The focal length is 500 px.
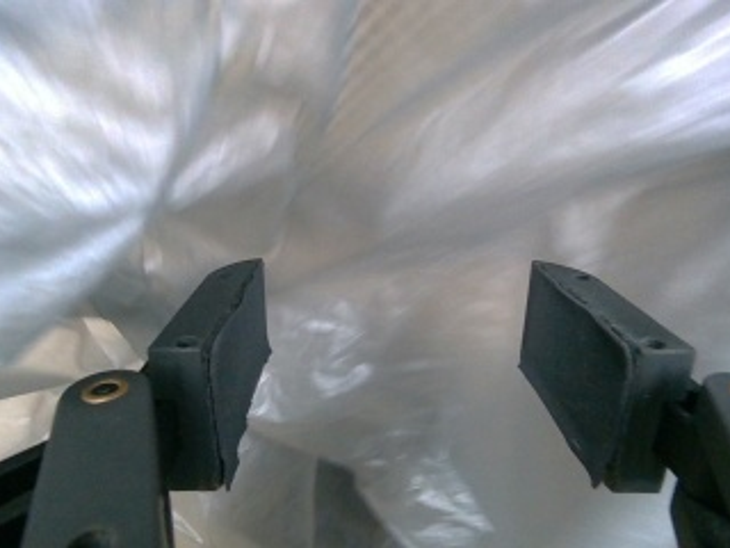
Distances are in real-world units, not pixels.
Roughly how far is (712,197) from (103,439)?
19.0 cm

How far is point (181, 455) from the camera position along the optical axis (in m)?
0.074

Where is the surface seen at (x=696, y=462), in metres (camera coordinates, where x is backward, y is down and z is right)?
(-0.076, 0.029, 0.051)

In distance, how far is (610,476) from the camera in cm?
8.5

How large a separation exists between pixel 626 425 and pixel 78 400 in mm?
85

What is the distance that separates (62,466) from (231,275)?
0.166ft

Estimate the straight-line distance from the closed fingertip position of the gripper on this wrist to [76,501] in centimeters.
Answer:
7.6

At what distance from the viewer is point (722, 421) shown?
0.070m

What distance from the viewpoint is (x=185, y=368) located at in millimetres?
70

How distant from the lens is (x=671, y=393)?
8.1cm

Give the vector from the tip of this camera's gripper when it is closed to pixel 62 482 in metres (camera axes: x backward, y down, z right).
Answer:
(0.063, 0.014, -0.039)

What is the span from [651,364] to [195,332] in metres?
0.072

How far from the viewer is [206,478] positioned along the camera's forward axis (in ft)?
0.246

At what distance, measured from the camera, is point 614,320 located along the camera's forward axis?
0.090m

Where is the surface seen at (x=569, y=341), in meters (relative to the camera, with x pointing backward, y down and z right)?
(-0.105, 0.014, 0.043)

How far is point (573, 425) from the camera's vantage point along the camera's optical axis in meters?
0.099

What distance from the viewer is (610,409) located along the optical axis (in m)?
0.087

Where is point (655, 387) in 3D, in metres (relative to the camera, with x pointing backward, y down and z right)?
(-0.081, 0.018, 0.047)

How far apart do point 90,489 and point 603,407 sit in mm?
81
